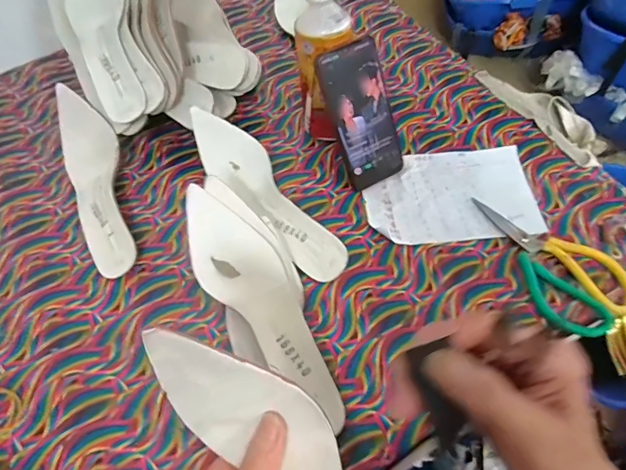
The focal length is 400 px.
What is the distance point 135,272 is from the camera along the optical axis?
460mm

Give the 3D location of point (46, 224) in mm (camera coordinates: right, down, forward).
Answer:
(-330, -13, 501)

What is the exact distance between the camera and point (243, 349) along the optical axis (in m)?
0.399

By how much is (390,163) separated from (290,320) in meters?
0.241

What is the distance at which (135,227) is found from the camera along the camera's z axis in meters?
0.491

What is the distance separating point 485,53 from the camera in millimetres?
1597

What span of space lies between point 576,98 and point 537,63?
264 millimetres

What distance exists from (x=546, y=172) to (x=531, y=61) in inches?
53.91

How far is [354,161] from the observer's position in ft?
1.603

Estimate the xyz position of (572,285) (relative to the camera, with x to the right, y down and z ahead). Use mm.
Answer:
(284, 56, 442)

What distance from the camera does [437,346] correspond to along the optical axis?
0.195 metres

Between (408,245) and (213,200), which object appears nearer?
(213,200)

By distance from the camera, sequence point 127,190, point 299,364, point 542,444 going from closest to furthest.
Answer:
1. point 542,444
2. point 299,364
3. point 127,190

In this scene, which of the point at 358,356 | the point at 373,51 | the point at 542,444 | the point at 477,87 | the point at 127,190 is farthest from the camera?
the point at 477,87

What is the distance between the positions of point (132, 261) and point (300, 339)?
0.215 m

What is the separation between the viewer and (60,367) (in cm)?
40.9

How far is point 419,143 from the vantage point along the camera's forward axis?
0.546 metres

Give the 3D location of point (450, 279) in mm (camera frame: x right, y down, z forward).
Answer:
(153, 50, 450)

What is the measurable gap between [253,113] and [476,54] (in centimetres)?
136.5

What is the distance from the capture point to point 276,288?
401 millimetres

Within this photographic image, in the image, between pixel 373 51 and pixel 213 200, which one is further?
pixel 373 51

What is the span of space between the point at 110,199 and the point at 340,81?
11.83 inches
